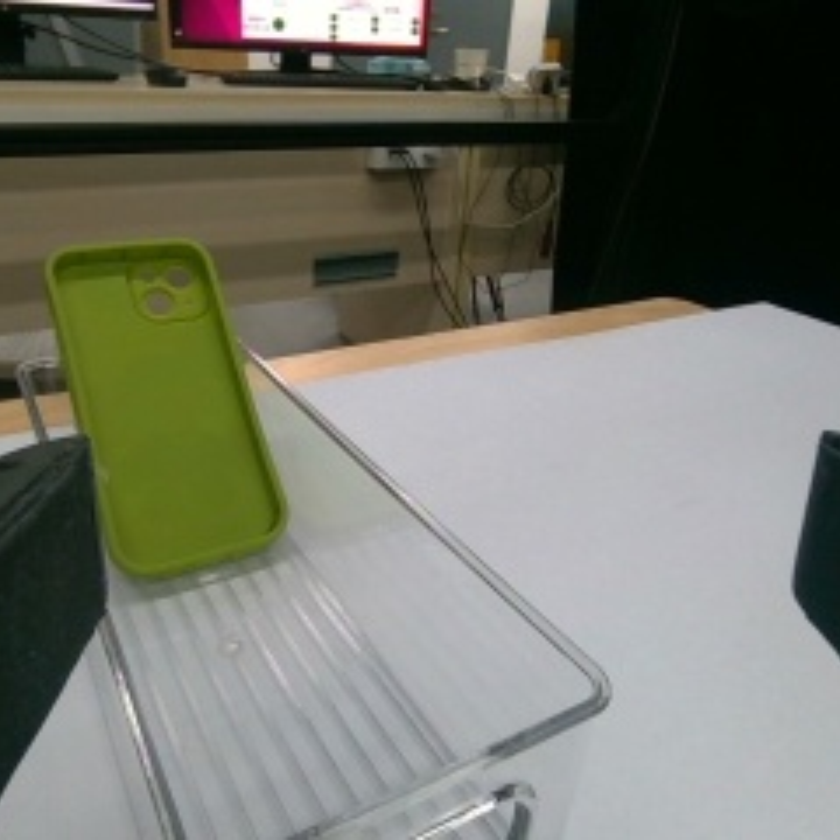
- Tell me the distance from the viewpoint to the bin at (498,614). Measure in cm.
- About 20.4 centimetres from the camera.
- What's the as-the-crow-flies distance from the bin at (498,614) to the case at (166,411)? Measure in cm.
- Estimated: 18.7 centimetres.
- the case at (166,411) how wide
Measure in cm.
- I'd say 7.4 centimetres.
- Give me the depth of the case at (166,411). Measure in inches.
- Roughly 13.1 inches from the viewpoint.
